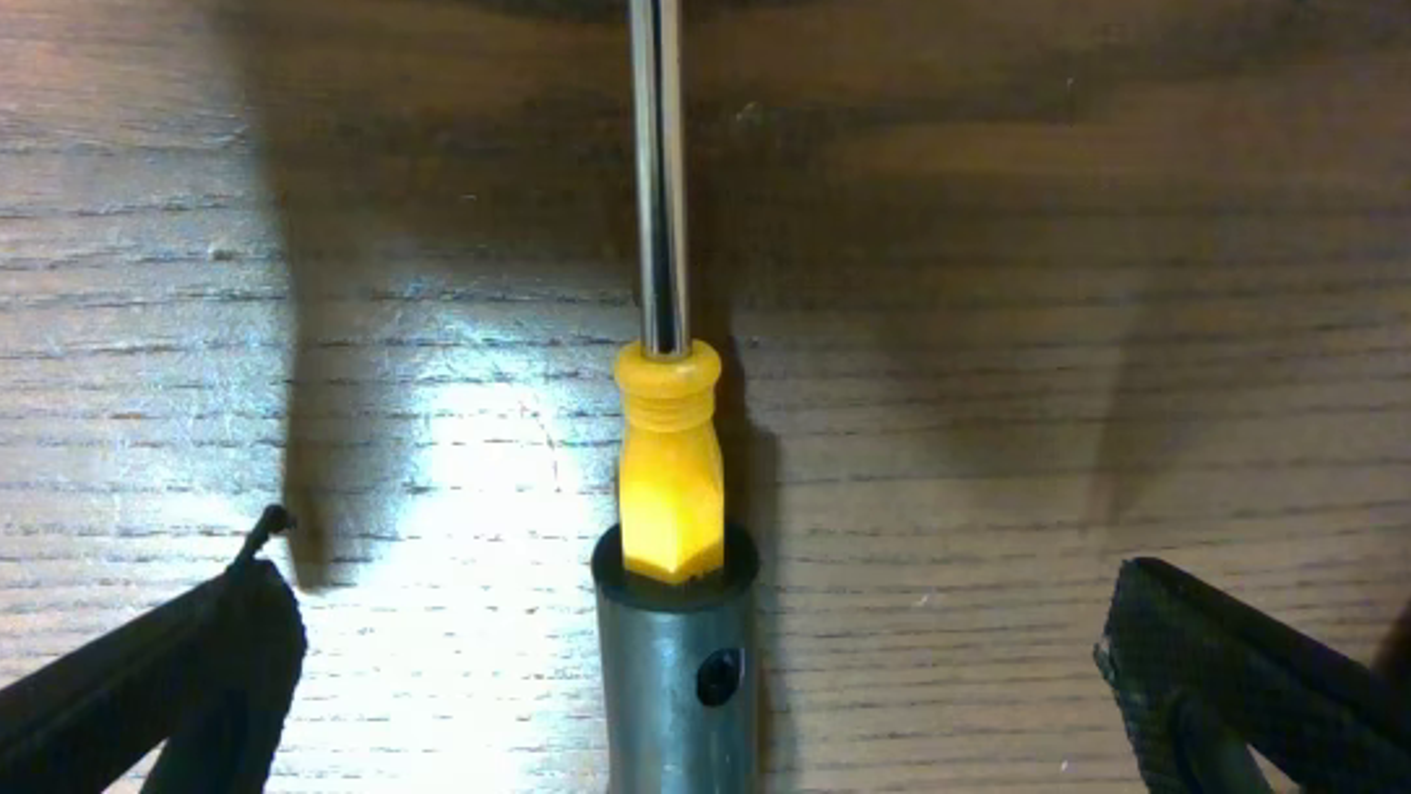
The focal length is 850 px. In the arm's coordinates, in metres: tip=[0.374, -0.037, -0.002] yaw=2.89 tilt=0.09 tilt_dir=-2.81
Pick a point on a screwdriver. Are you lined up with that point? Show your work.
Screwdriver: at (678, 561)
Spot straight below the gripper: (693, 631)
Error right in the picture ≈ -0.003 m
Error up in the picture ≈ 0.014 m
Picture right, in the arm's axes = (cos(yaw), sin(yaw)) = (cos(2.89), sin(2.89)) = (-0.969, 0.249)
Picture up, in the arm's axes = (-sin(yaw), cos(yaw)) = (-0.249, -0.969)
Move = error right × picture right + error up × picture up = -0.003 × (-0.969, 0.249) + 0.014 × (-0.249, -0.969) = (-0.001, -0.014) m
Goal = tip + move = (0.374, -0.037) + (-0.001, -0.014) = (0.373, -0.051) m
Length of the move = √((-0.001)² + (-0.014)²) = 0.014 m
Lined up (within 0.02 m)? 0.014 < 0.02, so yes
